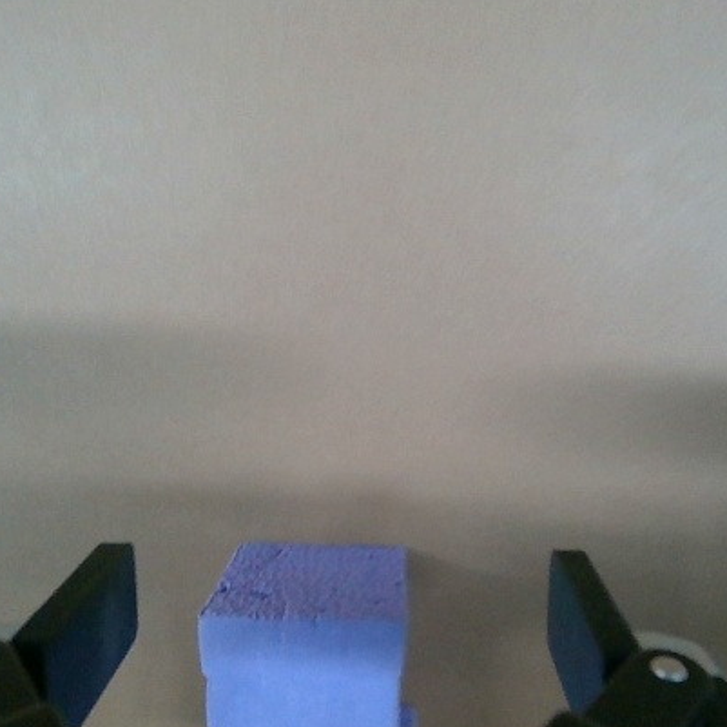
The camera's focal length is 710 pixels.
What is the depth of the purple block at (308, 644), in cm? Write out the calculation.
Physical size ≈ 5.9 cm
Edges: (198, 644), (407, 644)
Size in pixels = 407 - 198 = 209 px
Depth = focal length × physical size / size in pixels = 710 × 5.9 / 209 = 20.0 cm
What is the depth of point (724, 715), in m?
0.101
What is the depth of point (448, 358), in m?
0.249
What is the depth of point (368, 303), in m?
0.248
